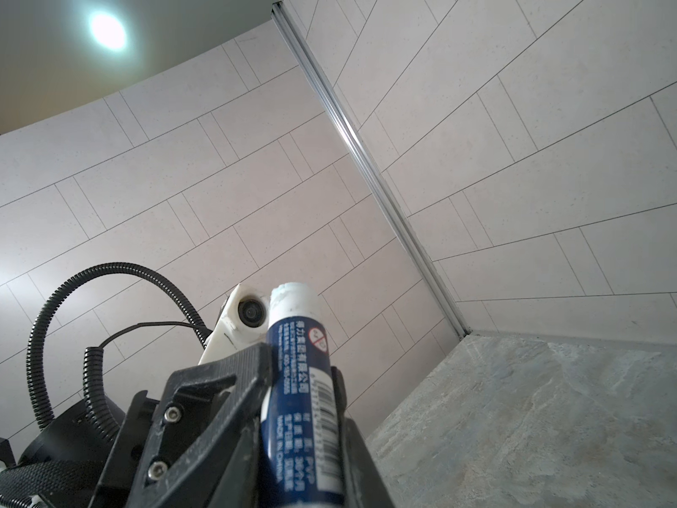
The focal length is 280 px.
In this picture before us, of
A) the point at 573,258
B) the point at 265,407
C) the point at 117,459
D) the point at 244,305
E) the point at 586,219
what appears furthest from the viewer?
the point at 573,258

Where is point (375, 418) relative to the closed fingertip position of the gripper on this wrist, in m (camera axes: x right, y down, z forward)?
(0.103, 0.335, 0.625)

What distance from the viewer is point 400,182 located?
2.530 feet

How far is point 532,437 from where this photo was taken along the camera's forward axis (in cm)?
44.7

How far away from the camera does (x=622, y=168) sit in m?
0.451

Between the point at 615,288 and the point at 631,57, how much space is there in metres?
0.312

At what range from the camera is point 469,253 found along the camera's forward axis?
0.711 metres

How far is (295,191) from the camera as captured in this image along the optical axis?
0.746m

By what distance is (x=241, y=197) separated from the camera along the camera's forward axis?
692 mm

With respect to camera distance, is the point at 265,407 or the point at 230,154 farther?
the point at 230,154

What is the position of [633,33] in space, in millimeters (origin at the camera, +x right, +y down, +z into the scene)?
(330, -234, 392)

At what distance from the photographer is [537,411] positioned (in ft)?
1.584

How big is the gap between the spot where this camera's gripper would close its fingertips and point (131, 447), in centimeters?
10.3

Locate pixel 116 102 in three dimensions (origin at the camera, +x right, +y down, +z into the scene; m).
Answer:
(-0.519, -0.330, 0.626)

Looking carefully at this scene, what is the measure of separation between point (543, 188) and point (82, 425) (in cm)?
65.7

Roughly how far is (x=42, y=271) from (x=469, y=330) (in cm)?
102.6

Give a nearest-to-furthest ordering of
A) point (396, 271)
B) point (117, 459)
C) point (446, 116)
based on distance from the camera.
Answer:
point (117, 459)
point (446, 116)
point (396, 271)

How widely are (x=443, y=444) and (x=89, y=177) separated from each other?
876 millimetres

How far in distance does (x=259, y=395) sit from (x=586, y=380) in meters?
0.596

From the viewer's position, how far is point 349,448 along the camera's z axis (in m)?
0.074

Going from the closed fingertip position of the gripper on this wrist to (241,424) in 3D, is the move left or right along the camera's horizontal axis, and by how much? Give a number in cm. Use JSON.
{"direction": "left", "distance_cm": 1.9}

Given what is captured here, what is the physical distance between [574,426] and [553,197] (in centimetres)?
32.9

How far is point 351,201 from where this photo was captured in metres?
0.798

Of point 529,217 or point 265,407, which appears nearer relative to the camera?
point 265,407

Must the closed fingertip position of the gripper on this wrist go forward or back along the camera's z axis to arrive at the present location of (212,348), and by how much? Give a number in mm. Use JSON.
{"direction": "forward", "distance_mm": 89}

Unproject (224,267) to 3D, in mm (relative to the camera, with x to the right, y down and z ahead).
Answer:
(-274, 32, 644)

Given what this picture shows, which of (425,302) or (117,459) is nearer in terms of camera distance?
(117,459)
